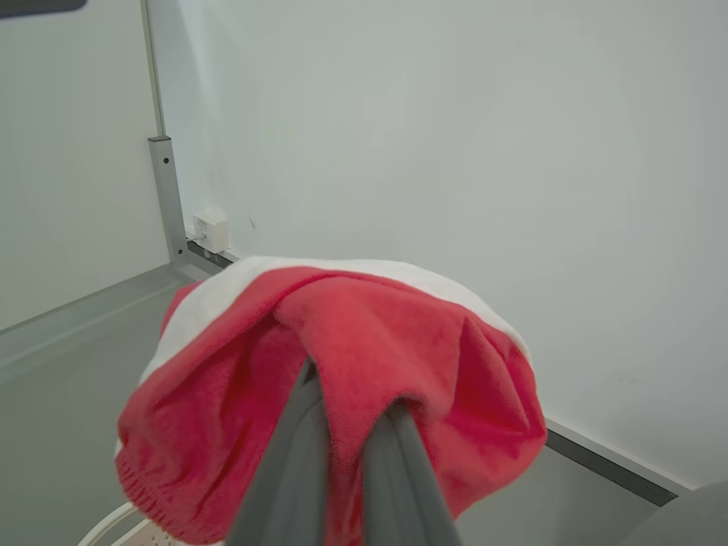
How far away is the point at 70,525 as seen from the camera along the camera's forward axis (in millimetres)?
459

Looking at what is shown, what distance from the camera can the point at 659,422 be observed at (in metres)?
0.57

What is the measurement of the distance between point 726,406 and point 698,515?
277mm

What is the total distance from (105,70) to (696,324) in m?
1.03

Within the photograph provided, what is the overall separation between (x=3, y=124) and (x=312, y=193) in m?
0.53

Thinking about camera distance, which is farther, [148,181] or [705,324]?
[148,181]

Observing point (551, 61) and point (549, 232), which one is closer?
point (551, 61)

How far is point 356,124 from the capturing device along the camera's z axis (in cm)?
67.8

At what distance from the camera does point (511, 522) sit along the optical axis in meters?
0.55

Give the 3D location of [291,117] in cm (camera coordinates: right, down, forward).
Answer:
(-14.4, -30.6, 75.1)

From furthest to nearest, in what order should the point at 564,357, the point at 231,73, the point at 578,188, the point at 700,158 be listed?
the point at 231,73, the point at 564,357, the point at 578,188, the point at 700,158

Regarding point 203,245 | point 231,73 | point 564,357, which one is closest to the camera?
point 564,357

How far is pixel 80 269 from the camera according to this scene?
733 millimetres

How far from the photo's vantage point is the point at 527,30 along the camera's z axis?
495mm

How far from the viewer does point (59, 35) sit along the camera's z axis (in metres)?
0.60

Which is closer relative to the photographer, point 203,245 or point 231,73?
point 231,73

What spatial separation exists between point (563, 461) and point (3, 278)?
106.0 centimetres

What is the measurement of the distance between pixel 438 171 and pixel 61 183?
0.67m

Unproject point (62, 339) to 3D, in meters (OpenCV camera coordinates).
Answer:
(-0.654, 0.142, 0.761)

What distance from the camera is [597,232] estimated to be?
53.0 cm

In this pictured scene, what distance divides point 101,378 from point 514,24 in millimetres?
901

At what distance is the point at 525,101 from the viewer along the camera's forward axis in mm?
524

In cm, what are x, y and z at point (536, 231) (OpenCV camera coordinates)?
(26.0, -6.2, 57.4)
